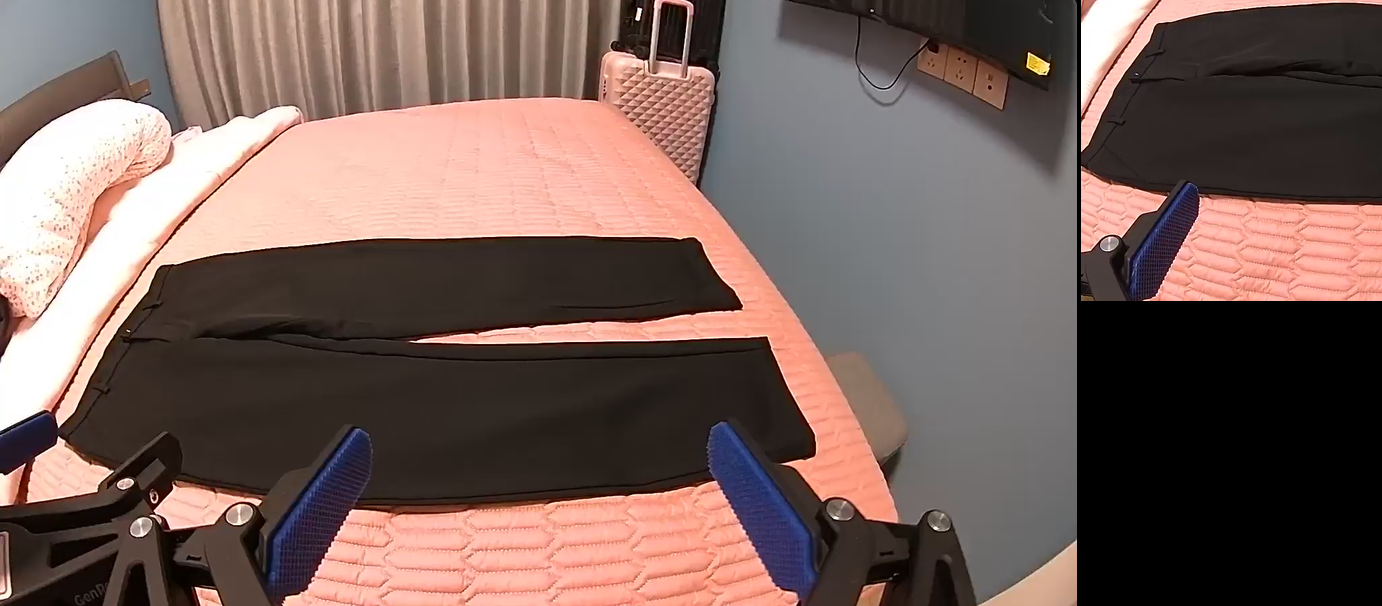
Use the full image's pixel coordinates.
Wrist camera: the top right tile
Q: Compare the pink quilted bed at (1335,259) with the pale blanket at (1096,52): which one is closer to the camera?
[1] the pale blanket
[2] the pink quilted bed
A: [2] the pink quilted bed
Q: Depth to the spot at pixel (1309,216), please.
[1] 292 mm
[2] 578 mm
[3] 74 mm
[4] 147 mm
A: [1] 292 mm
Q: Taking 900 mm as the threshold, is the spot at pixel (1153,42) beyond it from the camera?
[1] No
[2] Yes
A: [1] No
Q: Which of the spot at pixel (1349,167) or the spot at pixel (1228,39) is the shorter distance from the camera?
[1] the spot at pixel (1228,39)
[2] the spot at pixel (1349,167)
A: [2] the spot at pixel (1349,167)
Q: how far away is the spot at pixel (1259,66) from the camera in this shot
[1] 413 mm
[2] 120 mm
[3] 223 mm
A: [1] 413 mm
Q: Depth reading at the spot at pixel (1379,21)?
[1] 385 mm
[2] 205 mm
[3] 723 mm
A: [1] 385 mm
